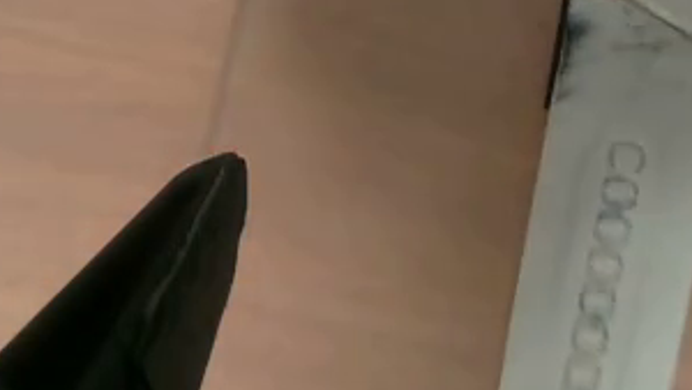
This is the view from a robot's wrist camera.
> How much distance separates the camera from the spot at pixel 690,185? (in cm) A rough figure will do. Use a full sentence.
From the lens, the spot at pixel 690,185 is about 19 cm away.
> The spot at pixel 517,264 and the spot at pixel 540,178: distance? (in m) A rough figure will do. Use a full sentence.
The segment joining the spot at pixel 517,264 and the spot at pixel 540,178 has a length of 0.03 m.
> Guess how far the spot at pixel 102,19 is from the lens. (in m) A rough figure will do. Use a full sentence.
In this image, the depth of the spot at pixel 102,19 is roughly 0.23 m.
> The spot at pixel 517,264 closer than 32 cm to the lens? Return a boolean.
true
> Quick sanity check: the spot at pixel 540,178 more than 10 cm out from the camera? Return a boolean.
true
